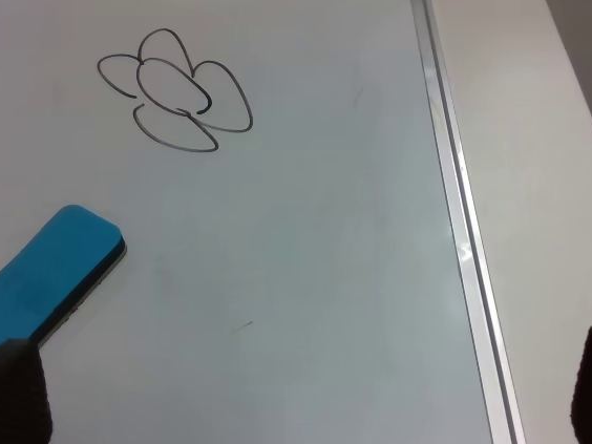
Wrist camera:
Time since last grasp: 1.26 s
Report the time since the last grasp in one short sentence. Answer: The time since the last grasp is 1.26 s.
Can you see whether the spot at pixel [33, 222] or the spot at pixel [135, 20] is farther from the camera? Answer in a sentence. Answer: The spot at pixel [135, 20] lies farther out.
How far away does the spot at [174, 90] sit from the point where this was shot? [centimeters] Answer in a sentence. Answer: The spot at [174, 90] sits about 55.2 centimeters away.
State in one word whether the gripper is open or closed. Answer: Open
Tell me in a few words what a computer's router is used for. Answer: Directing traffic between networks
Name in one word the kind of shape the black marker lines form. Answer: Flower
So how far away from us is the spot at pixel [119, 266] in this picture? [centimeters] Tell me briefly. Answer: About 43.6 centimeters.
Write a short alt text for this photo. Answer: Whiteboard with a doodle and a blue eraser
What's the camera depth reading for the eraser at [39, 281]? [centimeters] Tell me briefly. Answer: Estimated at 40.7 centimeters.
